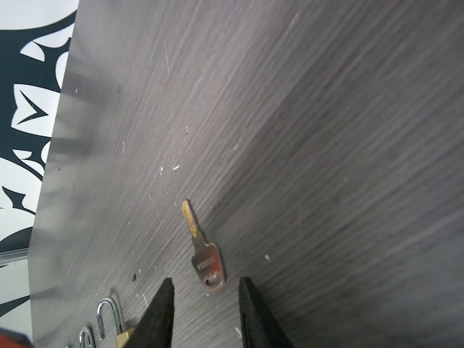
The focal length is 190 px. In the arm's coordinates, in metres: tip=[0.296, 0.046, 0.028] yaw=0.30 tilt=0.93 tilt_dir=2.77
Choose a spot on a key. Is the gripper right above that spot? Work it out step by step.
Key: pixel (208, 264)
Where the gripper would land: (227, 276)
Error right in the picture ≈ -0.014 m
Error up in the picture ≈ 0.003 m
Picture right, in the arm's axes = (cos(yaw), sin(yaw)) = (cos(0.30), sin(0.30)) = (0.955, 0.296)
Picture up, in the arm's axes = (-sin(yaw), cos(yaw)) = (-0.296, 0.955)
Move = error right × picture right + error up × picture up = -0.014 × (0.955, 0.296) + 0.003 × (-0.296, 0.955) = (-0.014, -0.001) m
New position = tip + move = (0.296, 0.046) + (-0.014, -0.001) = (0.282, 0.045) m
Distance to move = √((-0.014)² + (-0.001)²) = 0.014 m
Lined up (within 0.02 m)? 0.014 < 0.02, so yes
